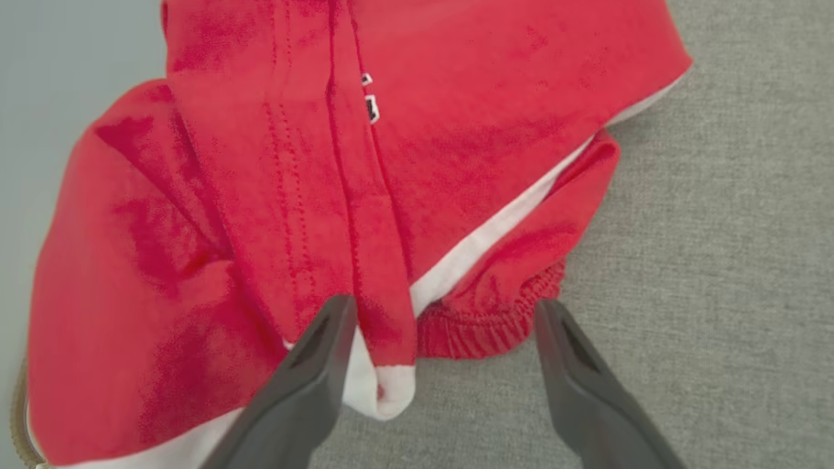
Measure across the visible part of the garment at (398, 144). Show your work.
Real size ≈ 19.8 cm
Edges: (31, 319), (668, 16)
Apparent size = √((668 - 31)² + (319 - 16)²) = 705 px
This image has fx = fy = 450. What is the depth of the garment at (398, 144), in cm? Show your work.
Distance from the camera = focal length · real size / apparent size = 450 · 19.8 / 705 = 12.6 cm
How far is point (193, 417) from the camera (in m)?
0.114
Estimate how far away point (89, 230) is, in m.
0.117
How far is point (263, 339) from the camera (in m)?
0.124
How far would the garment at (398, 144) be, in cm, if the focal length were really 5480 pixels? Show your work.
Distance from the camera = focal length · real size / apparent size = 5480 · 19.8 / 705 = 153.9 cm
